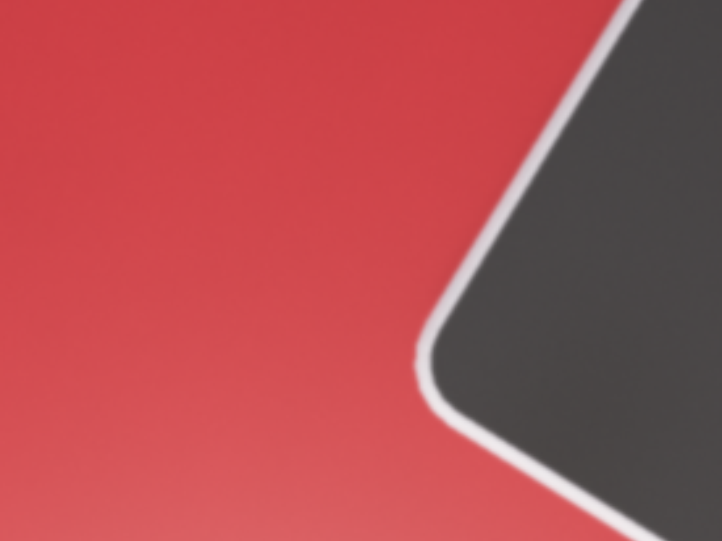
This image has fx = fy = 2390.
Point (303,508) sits 35.6 cm from the camera.
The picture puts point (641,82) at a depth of 34.2 cm.
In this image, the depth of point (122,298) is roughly 35.9 cm.
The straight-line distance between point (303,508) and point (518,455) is 3.4 cm.
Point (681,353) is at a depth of 34.1 cm.
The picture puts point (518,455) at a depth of 34.4 cm.
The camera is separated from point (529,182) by 34.4 cm.
